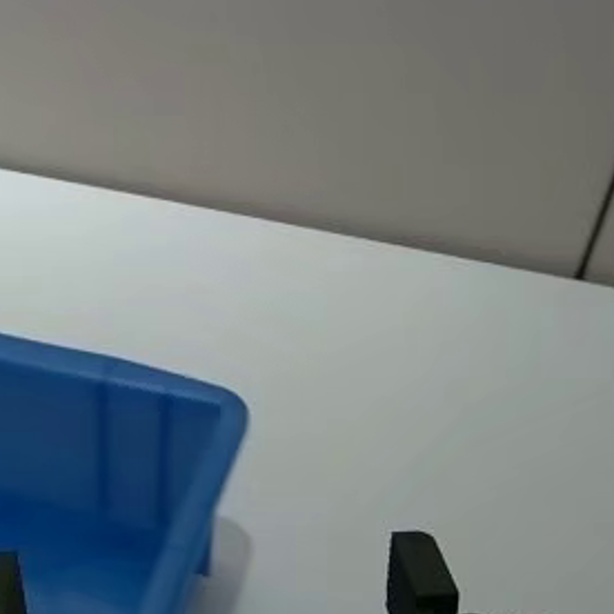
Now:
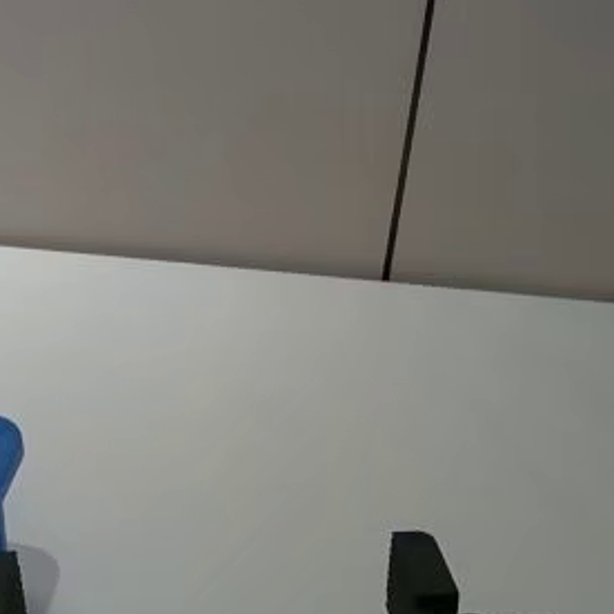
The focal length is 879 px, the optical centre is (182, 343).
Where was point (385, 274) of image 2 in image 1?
[582, 272]
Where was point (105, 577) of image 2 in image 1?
[299, 558]
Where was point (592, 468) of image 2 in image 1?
out of view
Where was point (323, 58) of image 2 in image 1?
[556, 42]
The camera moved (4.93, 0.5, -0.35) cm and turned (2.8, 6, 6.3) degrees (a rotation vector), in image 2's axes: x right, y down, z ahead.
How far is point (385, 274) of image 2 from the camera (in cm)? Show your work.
Match in image 1: (582, 272)
Lens distortion: small
With the camera's turn undone = (582, 272) rotated by (-2.8, -6, -6.3) degrees = (467, 280)
Shift in x = 467 − 385 = 82 px
Pixels from centre = 467 − 182 = 285 px
Depth = (focal length × move right − pixels from centre × move ahead) ÷ shift = (879 × 4.93 − 285 × (-0.35)) ÷ 82 = (4333.47 − (-99.75)) ÷ 82 = 4433.22 ÷ 82 = 54.1 cm
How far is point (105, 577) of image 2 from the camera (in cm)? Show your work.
Match in image 1: (299, 558)
Lens distortion: small
With the camera's turn undone = (299, 558) rotated by (-2.8, -6, -6.3) degrees = (233, 592)
Shift in x = 233 − 105 = 128 px
Pixels from centre = 233 − 182 = 51 px
Depth = (focal length × move right − pixels from centre × move ahead) ÷ shift = (879 × 4.93 − 51 × (-0.35)) ÷ 128 = (4333.47 − (-17.85)) ÷ 128 = 4351.32 ÷ 128 = 34.0 cm
